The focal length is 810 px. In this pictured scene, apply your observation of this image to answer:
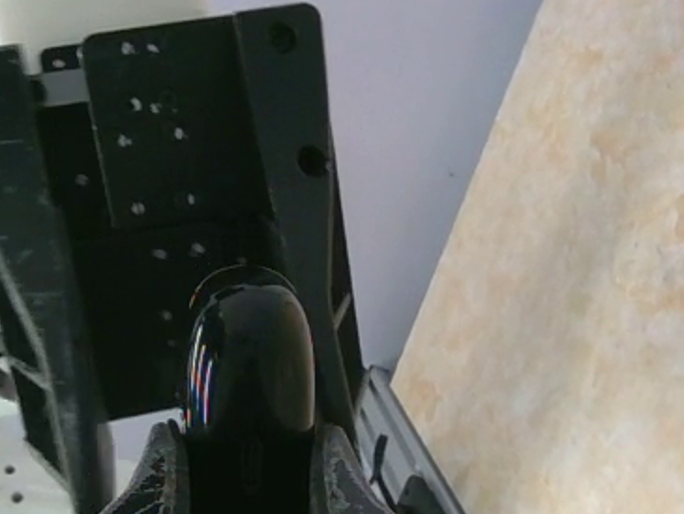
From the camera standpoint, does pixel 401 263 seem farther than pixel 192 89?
Yes

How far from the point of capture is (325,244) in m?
0.184

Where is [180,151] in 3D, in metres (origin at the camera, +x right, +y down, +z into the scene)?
(-0.042, -0.027, 0.212)

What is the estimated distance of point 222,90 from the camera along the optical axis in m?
0.211

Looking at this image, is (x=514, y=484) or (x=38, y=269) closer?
(x=38, y=269)

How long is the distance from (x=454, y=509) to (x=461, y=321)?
164 mm

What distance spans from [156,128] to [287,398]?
0.351 ft

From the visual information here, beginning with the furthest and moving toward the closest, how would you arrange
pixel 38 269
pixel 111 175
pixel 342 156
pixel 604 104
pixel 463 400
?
pixel 342 156 → pixel 463 400 → pixel 604 104 → pixel 111 175 → pixel 38 269

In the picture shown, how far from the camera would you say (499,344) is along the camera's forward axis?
1.990 ft

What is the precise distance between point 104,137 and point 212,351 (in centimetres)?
10.1

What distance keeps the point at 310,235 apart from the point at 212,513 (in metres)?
0.096

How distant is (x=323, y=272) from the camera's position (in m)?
0.180

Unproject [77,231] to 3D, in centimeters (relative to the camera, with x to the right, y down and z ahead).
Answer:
(-7.0, -0.7, 21.1)

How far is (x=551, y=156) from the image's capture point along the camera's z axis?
621 mm

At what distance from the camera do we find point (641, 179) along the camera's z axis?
0.502 metres

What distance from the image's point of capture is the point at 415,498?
62.5 centimetres

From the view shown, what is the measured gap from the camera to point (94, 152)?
0.700 ft

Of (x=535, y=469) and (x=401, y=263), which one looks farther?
(x=401, y=263)

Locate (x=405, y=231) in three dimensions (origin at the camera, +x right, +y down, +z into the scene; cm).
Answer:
(6.2, -2.4, 82.2)

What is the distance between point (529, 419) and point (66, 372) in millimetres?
417

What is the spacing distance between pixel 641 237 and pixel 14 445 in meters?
0.401

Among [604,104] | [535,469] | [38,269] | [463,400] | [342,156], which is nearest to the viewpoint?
[38,269]

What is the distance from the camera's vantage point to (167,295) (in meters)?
0.216
